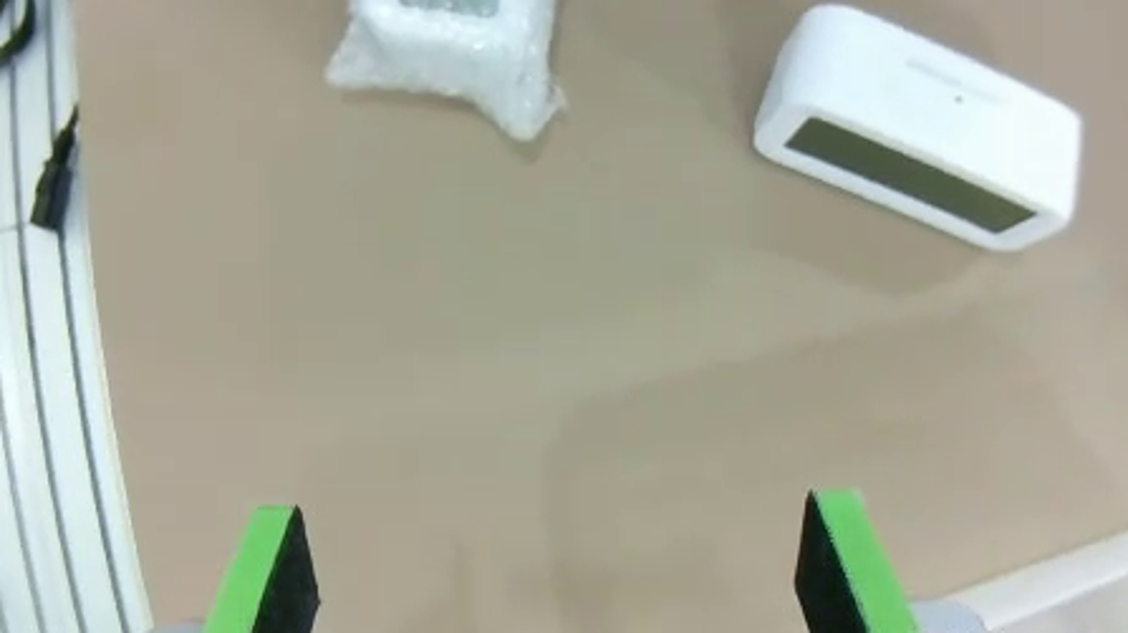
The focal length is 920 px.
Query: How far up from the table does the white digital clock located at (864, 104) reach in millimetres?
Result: The white digital clock located at (864, 104) stands 72 millimetres high.
